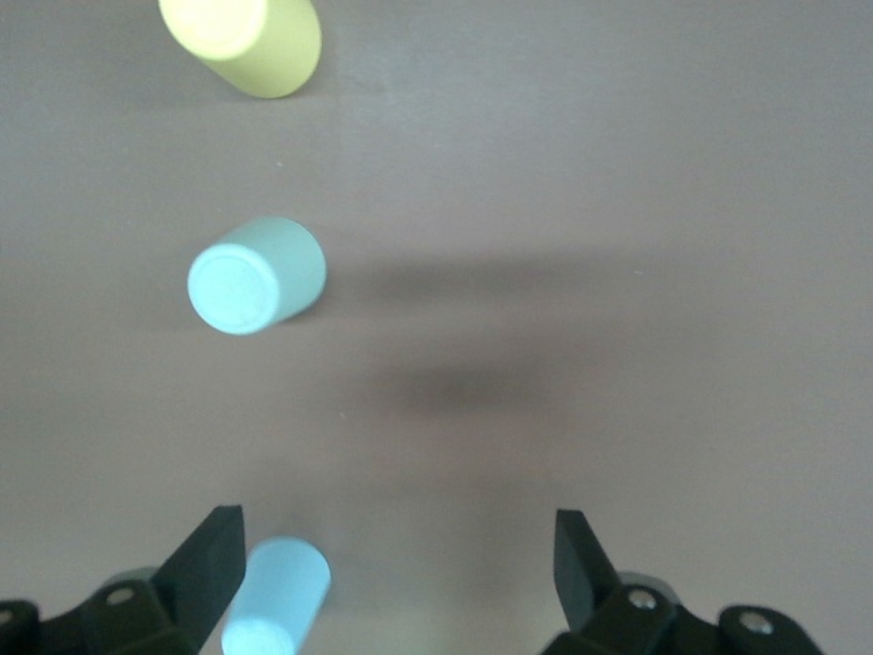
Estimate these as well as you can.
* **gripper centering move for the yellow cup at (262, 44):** 3.4 inches to the left, then 7.9 inches up
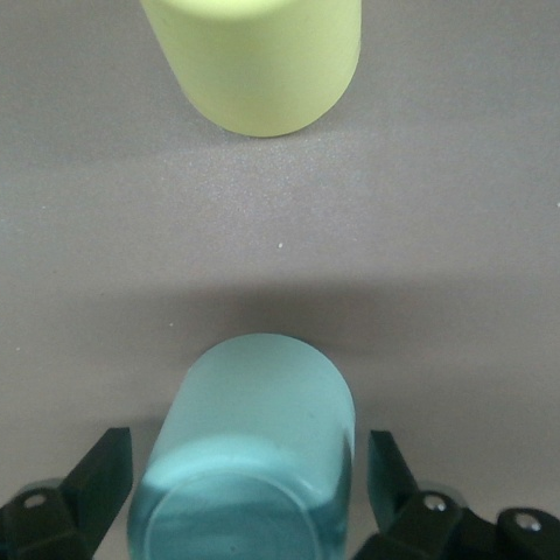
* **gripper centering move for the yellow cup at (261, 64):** 0.2 inches to the right, then 4.9 inches up
